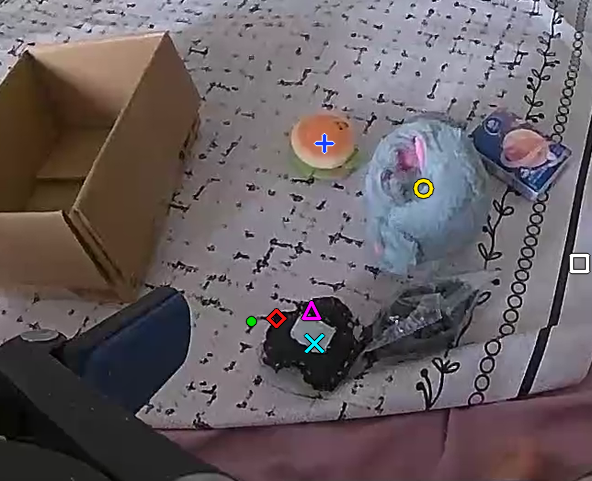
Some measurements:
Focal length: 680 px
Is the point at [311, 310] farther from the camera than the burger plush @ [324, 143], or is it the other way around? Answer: The burger plush @ [324, 143].
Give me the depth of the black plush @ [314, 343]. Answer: 0.413 m.
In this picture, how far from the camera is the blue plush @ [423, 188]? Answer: 0.437 m.
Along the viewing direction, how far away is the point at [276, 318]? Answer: 0.430 m.
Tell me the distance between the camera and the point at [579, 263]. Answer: 0.454 m.
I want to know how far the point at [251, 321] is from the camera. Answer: 0.452 m.
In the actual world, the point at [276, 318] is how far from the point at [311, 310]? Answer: 0.023 m.
